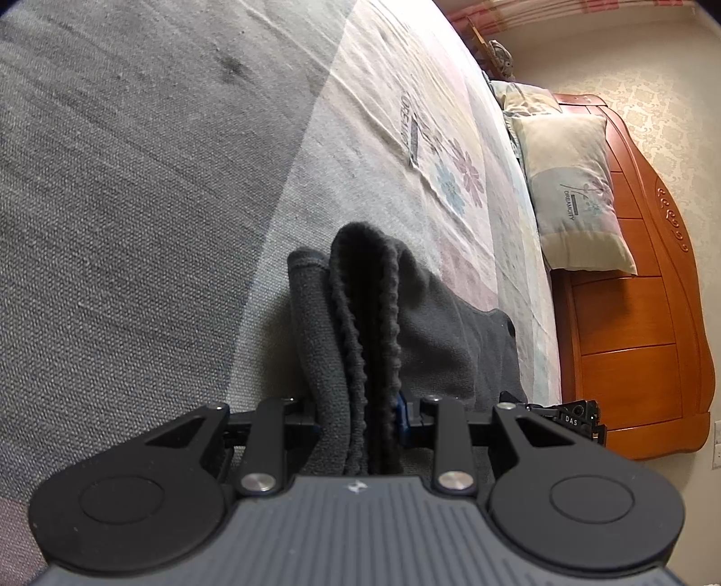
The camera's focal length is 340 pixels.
Compute the depth of the orange wooden headboard at (639, 315) in camera coordinates.
Answer: Roughly 845 millimetres
What's the distance to the dark grey knit garment at (360, 325) from the camera position?
Answer: Roughly 129 millimetres
Compare the depth of the pale flowered sheet at (406, 134) and the grey blanket at (112, 180). Which is farther?
Answer: The pale flowered sheet
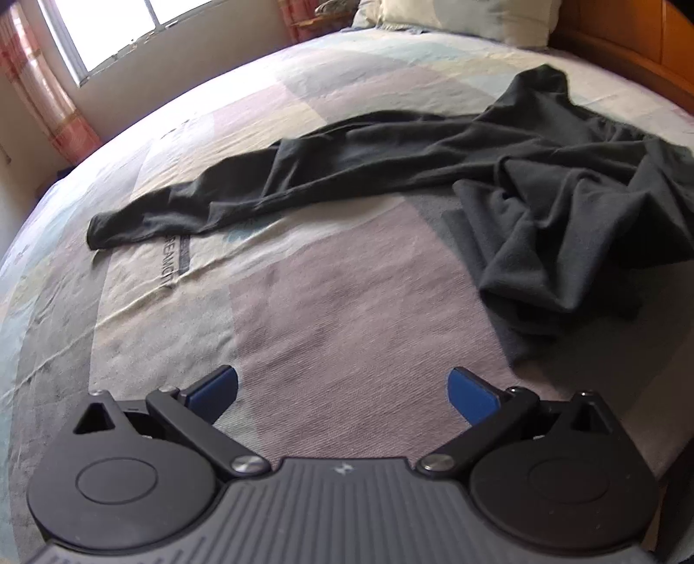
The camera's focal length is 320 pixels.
Compute the depth of the bedspread at (303, 303) in camera coordinates.
Answer: Roughly 229 millimetres
What's the distance to point (210, 555) from the camera position?
Answer: Roughly 35 millimetres
Compare the depth of point (305, 71) and point (587, 107). Which is farther?
Answer: Point (305, 71)
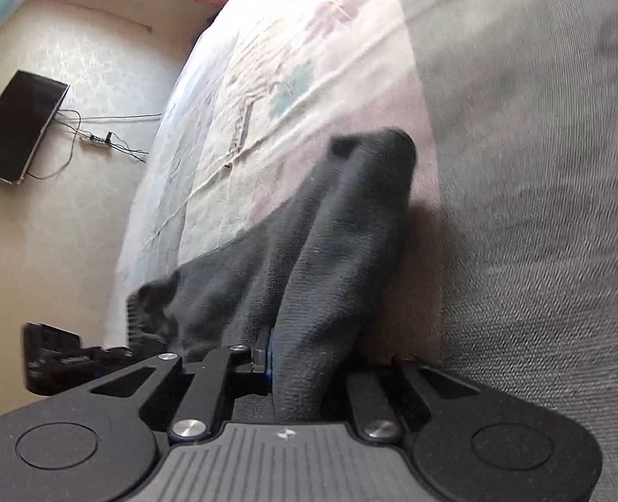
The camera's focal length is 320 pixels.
Compute the depth of point (23, 209) in camera coordinates.
Answer: Roughly 1214 millimetres
What's the distance to point (22, 145) from the camera position?
Answer: Roughly 1155 millimetres
Compare the depth of point (290, 158) and point (143, 101). Which is farther?
Answer: Point (143, 101)
